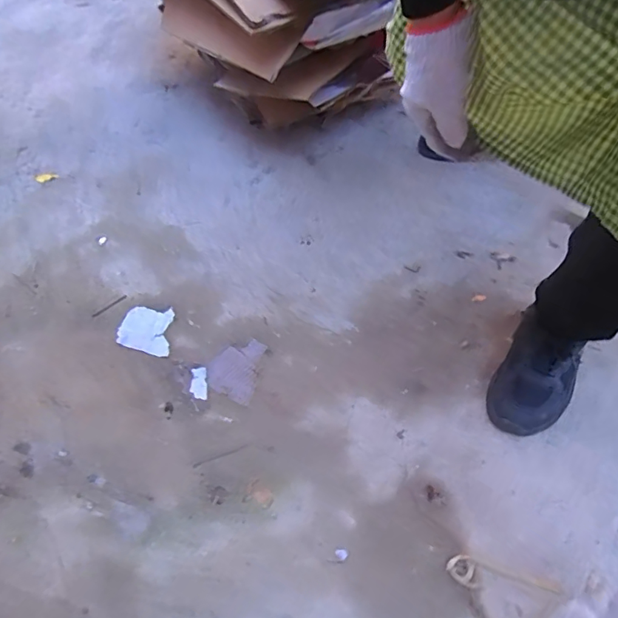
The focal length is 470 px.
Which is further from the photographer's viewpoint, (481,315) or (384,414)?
(481,315)

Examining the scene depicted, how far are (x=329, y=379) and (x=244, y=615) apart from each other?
1.127ft

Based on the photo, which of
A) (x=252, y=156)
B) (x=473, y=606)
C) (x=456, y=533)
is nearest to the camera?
(x=473, y=606)

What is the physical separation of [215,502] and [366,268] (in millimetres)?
494

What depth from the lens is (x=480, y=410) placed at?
71.0cm

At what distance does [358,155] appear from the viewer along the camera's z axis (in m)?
1.131

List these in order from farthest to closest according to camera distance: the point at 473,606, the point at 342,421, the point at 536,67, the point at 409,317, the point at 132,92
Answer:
the point at 132,92, the point at 409,317, the point at 342,421, the point at 473,606, the point at 536,67

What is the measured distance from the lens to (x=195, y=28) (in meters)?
1.069

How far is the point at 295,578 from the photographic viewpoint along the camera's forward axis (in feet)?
1.850

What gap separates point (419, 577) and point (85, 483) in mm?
467

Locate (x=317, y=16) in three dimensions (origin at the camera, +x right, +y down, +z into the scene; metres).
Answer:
(0.013, -0.502, 0.841)

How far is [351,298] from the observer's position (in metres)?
0.848

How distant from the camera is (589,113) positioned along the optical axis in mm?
497

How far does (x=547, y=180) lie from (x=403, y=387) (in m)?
0.354

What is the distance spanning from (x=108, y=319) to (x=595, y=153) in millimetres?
749

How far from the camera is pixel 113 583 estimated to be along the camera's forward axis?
560mm

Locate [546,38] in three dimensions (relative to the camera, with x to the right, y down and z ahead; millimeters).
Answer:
(209, -238, 436)

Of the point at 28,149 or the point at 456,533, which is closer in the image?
the point at 456,533

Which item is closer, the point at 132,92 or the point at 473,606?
the point at 473,606

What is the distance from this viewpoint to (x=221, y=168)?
111.8 centimetres

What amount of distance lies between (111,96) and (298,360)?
3.551ft

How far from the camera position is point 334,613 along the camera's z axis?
1.772 ft

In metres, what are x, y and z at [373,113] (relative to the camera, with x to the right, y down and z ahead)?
(0.167, -0.507, 1.260)
